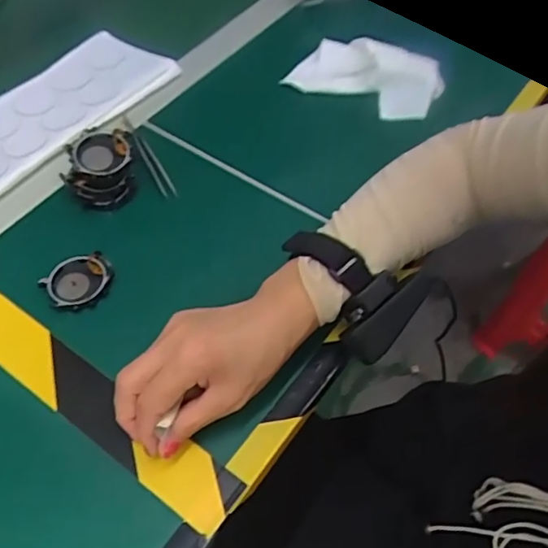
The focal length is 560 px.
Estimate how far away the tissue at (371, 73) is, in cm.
57.2
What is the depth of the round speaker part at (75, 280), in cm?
43.7
